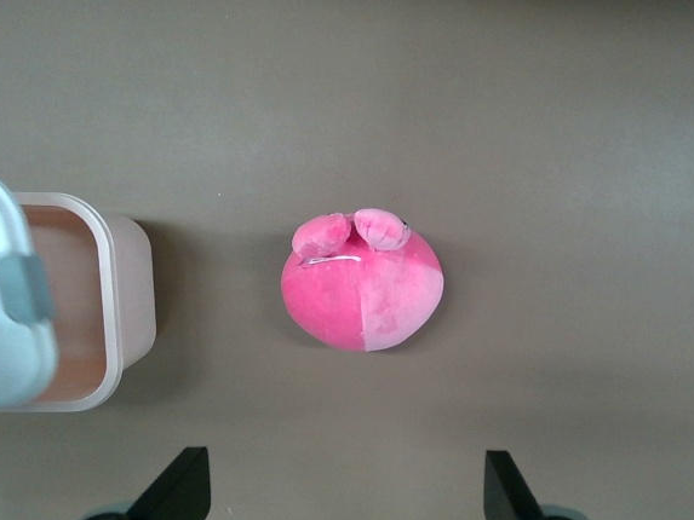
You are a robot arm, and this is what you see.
In the wrist camera image, pointing straight at the toy requires the gripper to move up.
The arm's lateral step to align the jaws with the lid is 30.8 cm to the left.
For the fingertips to be even with the lid, the arm must advance 25.4 cm.
The forward offset of the toy from the gripper's fingertips along the gripper's axis is 32.5 cm.
